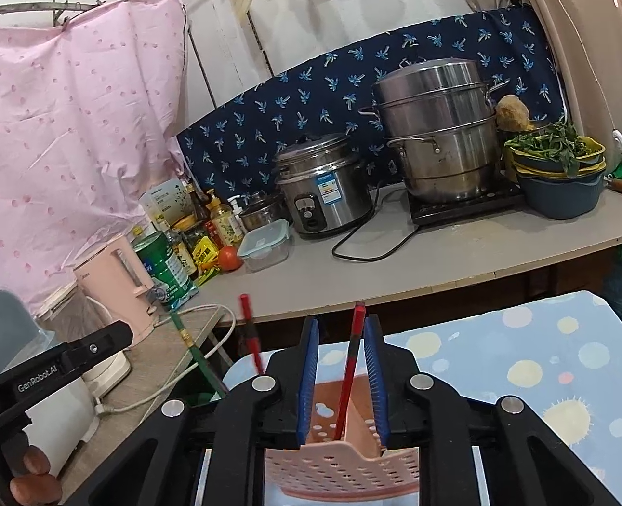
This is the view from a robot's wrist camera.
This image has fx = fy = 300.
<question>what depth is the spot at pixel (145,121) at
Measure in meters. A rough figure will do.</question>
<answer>0.91 m</answer>
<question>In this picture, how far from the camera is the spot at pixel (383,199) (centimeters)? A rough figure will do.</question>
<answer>96 cm</answer>
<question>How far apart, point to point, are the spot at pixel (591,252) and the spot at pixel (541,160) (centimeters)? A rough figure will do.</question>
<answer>20 cm</answer>
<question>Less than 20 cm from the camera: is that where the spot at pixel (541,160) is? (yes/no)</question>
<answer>no</answer>
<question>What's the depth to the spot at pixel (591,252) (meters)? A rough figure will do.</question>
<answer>0.36 m</answer>
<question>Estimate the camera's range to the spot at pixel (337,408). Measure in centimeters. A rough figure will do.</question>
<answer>25 cm</answer>
